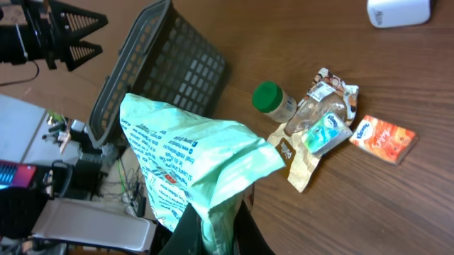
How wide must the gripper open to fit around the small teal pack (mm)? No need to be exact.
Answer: 49
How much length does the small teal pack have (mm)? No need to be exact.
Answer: 75
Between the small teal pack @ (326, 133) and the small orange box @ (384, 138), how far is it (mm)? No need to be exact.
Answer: 82
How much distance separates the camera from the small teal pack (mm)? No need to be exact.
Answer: 388
